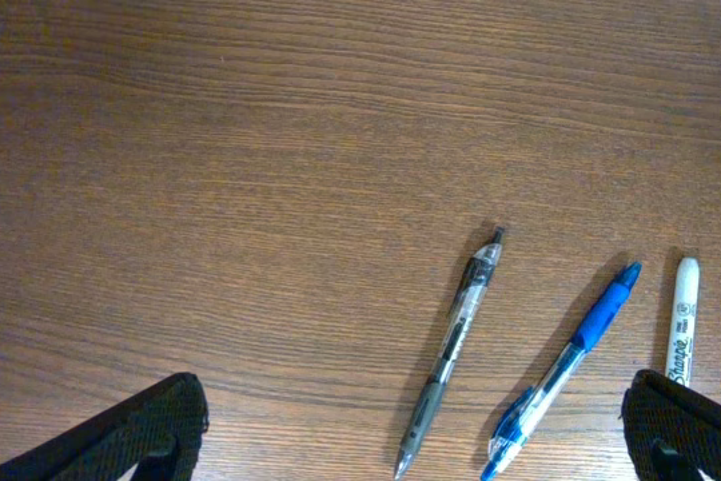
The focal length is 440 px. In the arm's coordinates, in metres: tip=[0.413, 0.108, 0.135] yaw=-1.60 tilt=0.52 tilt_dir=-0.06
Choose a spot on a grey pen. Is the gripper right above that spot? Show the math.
Grey pen: at (484, 261)
Spot straight below the gripper: (415, 318)
Gap right in the image ~ 0.036 m
Gap up in the image ~ 0.031 m
Image right, in the arm's axes = (cos(yaw), sin(yaw)) = (cos(-1.60), sin(-1.60)) = (-0.029, -1.000)
Image up, in the arm's axes = (-sin(yaw), cos(yaw)) = (1.000, -0.029)
Move = gap right * image right + gap up * image up = 0.036 * (-0.029, -1.000) + 0.031 * (1.000, -0.029) = (0.030, -0.037) m
New position = tip + move = (0.413, 0.108) + (0.030, -0.037) = (0.443, 0.071) m
Distance to move = sqrt(0.030**2 + (-0.037)**2) = 0.048 m
Lined up (within 0.02 m)? 0.048 >= 0.02, so no
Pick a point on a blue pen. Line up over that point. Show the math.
Blue pen: at (520, 420)
Spot straight below the gripper: (415, 318)
Gap right in the image ~ 0.057 m
Gap up in the image ~ -0.053 m
Image right, in the arm's axes = (cos(yaw), sin(yaw)) = (cos(-1.60), sin(-1.60)) = (-0.029, -1.000)
Image up, in the arm's axes = (-sin(yaw), cos(yaw)) = (1.000, -0.029)
Move = gap right * image right + gap up * image up = 0.057 * (-0.029, -1.000) + (-0.053) * (1.000, -0.029) = (-0.055, -0.055) m
New position = tip + move = (0.413, 0.108) + (-0.055, -0.055) = (0.358, 0.053) m
Distance to move = sqrt((-0.055)**2 + (-0.055)**2) = 0.078 m
Lined up to begin with (within 0.02 m)? 0.078 >= 0.02, so no
